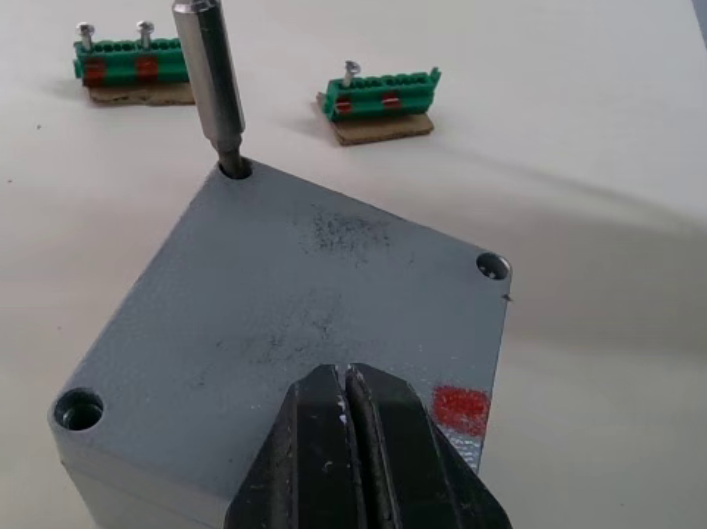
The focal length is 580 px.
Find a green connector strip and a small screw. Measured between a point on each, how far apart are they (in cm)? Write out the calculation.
Green connector strip: pixel (390, 96), depth ≈ 21.4 cm
Small screw: pixel (144, 27), depth ≈ 19.8 cm
Difference across the image ≈ 8.9 cm
Depth difference = 21.4 - 19.8 = 1.6 cm
Total distance = sqrt(difference across the image^2 + depth difference^2) = sqrt(8.9^2 + 1.6^2) = 9.0 cm
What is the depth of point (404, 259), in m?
0.12
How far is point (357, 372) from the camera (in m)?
0.10
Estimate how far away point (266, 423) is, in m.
0.09
